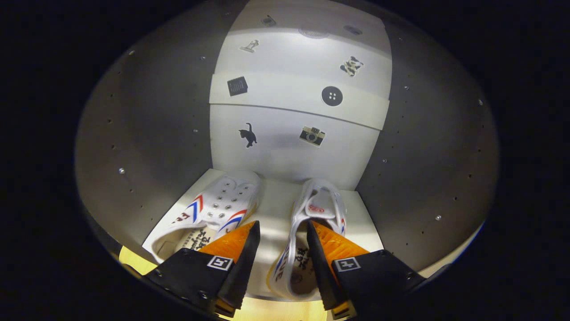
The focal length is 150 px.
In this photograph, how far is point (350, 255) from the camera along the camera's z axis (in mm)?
77

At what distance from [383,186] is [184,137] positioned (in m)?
0.35

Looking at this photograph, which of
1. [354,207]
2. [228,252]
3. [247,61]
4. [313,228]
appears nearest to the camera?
[228,252]

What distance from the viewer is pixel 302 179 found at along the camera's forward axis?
29.6cm

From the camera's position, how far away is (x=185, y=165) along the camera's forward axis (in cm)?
21.2

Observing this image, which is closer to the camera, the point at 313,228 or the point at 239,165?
the point at 313,228

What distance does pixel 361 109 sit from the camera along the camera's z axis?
213 millimetres

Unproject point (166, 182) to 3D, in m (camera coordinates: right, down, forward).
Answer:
(-0.192, 0.029, 0.168)

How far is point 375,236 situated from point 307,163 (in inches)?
7.88

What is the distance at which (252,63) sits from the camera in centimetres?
18.7

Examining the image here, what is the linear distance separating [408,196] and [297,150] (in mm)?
205

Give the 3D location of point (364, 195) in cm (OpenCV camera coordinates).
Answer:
(15.6, 6.8, 26.6)

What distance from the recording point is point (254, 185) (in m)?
0.24

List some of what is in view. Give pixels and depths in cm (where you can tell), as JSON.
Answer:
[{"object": "pale sticker-dotted back panel", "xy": [294, 151], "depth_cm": 26.6}, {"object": "shoe cabinet", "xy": [146, 133]}]

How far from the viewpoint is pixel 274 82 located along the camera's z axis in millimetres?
205

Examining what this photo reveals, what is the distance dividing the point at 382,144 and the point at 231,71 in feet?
1.03

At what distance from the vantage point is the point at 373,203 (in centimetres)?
22.9
